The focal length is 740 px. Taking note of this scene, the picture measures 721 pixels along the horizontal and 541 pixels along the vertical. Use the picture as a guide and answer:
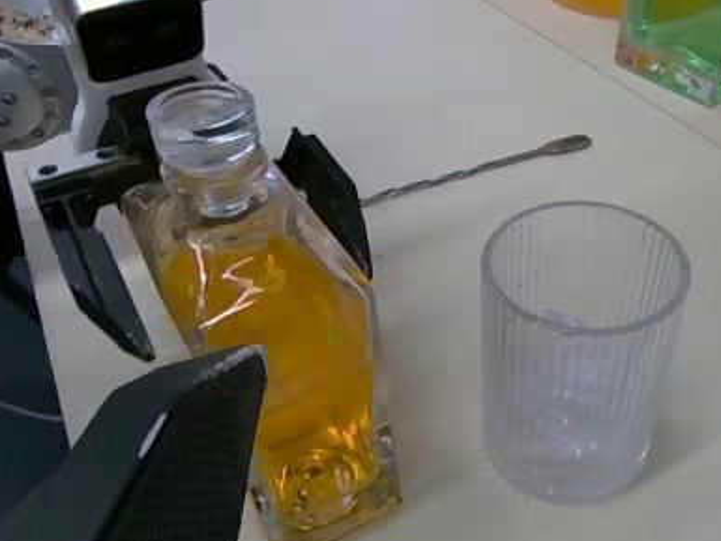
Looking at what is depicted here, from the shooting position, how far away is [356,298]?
0.218m

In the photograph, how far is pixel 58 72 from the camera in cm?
32.9

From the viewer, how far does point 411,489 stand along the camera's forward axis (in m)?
0.283

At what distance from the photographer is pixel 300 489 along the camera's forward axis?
251mm

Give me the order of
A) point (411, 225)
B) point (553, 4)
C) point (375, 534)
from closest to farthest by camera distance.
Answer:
point (375, 534) → point (411, 225) → point (553, 4)

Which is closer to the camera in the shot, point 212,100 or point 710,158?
point 212,100

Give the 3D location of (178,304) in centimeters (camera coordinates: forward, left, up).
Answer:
(21.6, 5.1, -1.0)

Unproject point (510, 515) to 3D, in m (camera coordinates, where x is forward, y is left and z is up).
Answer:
(0.269, -0.056, -0.092)

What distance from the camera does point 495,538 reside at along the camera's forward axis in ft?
0.862

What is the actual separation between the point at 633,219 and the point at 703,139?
0.796ft

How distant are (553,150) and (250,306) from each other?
0.296 meters

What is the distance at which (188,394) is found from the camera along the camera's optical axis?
7.7 centimetres

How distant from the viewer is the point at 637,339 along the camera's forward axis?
213 millimetres

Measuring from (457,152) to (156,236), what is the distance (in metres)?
0.269

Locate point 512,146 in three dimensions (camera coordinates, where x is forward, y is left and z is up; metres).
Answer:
(0.461, -0.095, 0.077)

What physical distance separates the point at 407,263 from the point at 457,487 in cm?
13.5

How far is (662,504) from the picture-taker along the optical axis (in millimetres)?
263

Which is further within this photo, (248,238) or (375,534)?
(375,534)

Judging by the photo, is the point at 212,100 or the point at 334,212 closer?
the point at 212,100

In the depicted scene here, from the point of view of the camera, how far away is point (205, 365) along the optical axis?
0.086 meters

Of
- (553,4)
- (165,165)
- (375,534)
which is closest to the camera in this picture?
(165,165)

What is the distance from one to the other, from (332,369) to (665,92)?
382 millimetres

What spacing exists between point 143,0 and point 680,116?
0.359 m
